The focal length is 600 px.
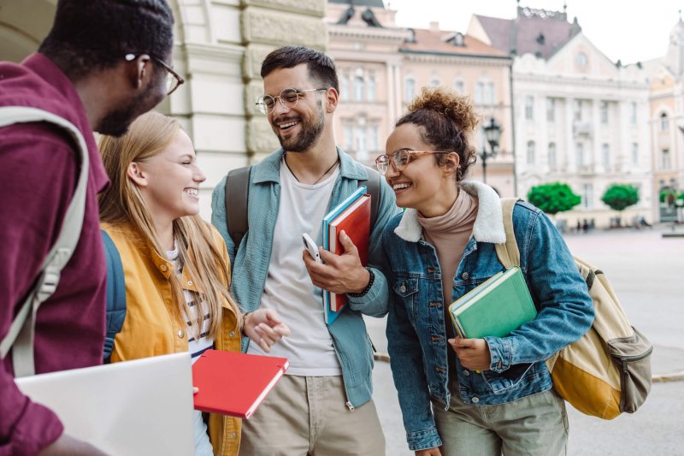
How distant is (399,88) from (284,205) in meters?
38.1

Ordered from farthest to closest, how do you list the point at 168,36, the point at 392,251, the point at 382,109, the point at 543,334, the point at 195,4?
1. the point at 382,109
2. the point at 195,4
3. the point at 392,251
4. the point at 543,334
5. the point at 168,36

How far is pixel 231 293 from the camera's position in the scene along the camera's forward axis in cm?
239

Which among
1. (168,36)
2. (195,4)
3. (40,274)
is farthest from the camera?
(195,4)

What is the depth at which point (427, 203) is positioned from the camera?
85.3 inches

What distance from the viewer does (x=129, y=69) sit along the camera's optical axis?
1101mm

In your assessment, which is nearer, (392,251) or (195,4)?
(392,251)

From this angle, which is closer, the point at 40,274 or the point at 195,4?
the point at 40,274

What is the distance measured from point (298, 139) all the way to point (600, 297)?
128 centimetres

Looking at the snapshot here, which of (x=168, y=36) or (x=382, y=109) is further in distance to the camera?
(x=382, y=109)

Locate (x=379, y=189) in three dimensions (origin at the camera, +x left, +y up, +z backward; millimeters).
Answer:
(-159, 164, -2562)

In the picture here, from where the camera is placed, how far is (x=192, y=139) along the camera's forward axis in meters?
6.27

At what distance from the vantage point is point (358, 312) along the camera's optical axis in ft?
8.07

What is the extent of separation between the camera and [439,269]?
85.6 inches

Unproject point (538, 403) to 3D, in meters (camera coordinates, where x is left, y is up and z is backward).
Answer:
(-0.68, -0.61, -2.09)

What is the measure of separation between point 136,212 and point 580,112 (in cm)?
5130

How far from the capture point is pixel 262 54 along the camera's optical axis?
6488 millimetres

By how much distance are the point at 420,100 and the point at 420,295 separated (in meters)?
0.73

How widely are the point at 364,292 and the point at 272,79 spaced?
0.94m

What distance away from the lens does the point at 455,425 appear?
221 centimetres

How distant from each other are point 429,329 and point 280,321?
0.55 m

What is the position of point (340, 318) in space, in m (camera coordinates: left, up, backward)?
(0.01, -0.36, -2.38)

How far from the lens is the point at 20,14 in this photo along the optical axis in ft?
19.8
